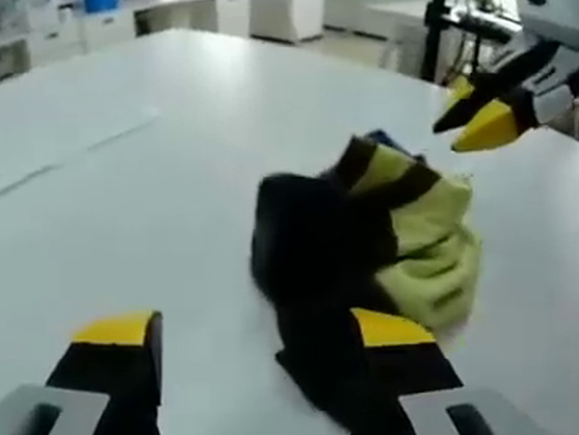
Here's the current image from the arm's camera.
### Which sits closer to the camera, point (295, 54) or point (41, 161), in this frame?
point (41, 161)

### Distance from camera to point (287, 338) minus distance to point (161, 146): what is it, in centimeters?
-18.5 cm

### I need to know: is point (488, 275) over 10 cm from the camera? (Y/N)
Y

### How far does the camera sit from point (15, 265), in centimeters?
21.7 cm

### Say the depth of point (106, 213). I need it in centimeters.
27.8 cm

